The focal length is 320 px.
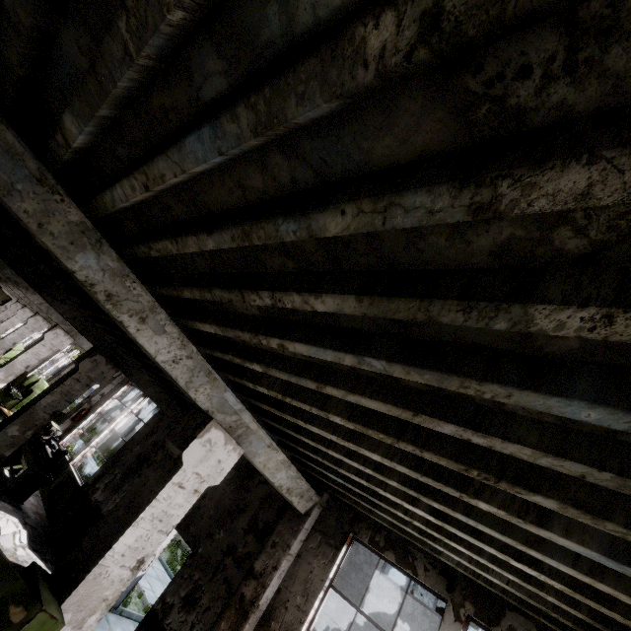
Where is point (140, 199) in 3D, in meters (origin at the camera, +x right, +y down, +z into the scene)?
(-1.51, -1.00, 2.72)

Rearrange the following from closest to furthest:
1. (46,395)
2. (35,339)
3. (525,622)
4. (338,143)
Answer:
(338,143) < (525,622) < (46,395) < (35,339)

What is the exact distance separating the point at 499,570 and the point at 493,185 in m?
4.25

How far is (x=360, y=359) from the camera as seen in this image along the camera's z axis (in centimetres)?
220

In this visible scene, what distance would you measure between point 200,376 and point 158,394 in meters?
6.63

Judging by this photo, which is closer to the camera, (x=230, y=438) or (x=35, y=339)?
(x=230, y=438)

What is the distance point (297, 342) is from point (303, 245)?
34.8 inches

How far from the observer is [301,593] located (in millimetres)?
5270

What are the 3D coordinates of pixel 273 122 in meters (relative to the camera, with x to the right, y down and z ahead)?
(-0.18, -0.82, 1.34)

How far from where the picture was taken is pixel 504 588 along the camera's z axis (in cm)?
398

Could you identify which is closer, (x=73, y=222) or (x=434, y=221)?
(x=434, y=221)

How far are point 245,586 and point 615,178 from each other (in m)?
7.14

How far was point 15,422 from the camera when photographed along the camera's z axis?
7297 millimetres

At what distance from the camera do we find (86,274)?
3207mm

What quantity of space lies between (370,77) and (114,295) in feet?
11.0

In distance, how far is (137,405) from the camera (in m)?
12.2

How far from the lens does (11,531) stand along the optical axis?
23.2ft

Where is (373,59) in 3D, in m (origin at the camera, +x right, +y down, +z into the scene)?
(0.18, -0.79, 0.98)

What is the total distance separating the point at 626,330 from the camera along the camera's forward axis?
1077 millimetres

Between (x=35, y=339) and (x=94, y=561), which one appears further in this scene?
(x=35, y=339)

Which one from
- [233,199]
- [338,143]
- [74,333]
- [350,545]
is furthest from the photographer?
[74,333]

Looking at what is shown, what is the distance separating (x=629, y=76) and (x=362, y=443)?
327cm

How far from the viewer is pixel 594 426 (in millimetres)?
1633
